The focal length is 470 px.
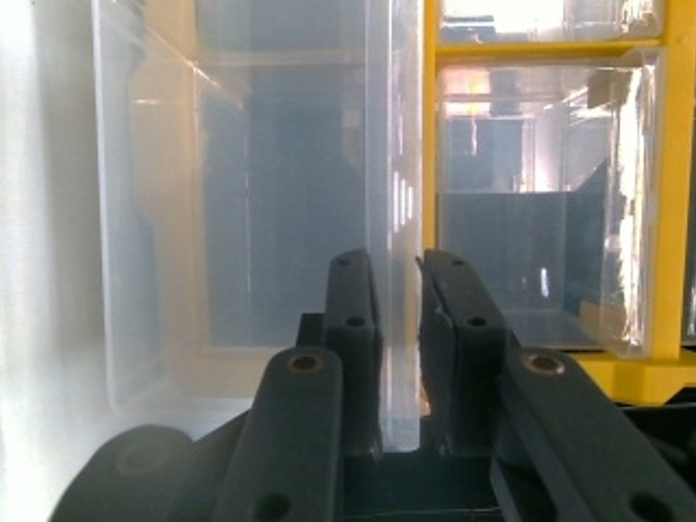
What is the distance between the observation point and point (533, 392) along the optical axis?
6.4 cm

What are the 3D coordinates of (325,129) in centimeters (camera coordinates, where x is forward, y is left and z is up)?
(17.1, 0.8, 4.7)

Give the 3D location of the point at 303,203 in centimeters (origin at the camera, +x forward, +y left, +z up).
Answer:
(17.3, 1.6, 2.1)

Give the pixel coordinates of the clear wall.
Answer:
[394,218]

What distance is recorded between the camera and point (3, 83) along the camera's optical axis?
101mm

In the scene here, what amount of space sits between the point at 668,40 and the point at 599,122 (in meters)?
0.035

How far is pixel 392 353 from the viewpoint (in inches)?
3.38

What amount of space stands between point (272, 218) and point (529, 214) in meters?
0.098

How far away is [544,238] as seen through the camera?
18.1 centimetres

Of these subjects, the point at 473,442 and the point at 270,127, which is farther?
the point at 270,127

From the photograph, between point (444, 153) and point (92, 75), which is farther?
point (444, 153)

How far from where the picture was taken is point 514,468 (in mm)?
68

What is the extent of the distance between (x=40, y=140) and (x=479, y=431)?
0.398ft

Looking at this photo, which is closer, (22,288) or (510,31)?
(22,288)

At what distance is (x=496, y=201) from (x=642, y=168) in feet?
0.178

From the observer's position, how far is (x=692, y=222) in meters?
0.183

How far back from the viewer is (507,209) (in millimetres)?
182

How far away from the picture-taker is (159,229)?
0.559ft
